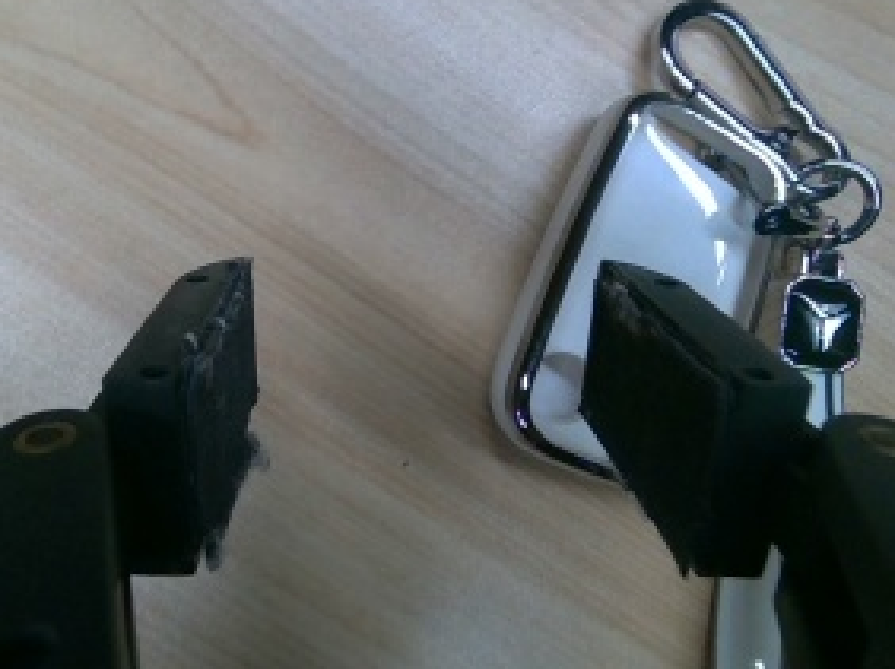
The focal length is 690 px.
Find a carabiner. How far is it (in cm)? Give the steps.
Position in the image: (782, 93)
Opposite edges: (671, 10), (789, 151)
Apparent span = √((789 − 671)² + (151 − 10)²) = 184 px
Actual span ≈ 3.5 cm
Distance = focal length × actual span ÷ apparent span = 690 × 3.5 ÷ 184 = 13.1 cm
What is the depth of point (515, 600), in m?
0.132
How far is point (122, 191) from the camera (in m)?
0.127
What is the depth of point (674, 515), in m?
0.078
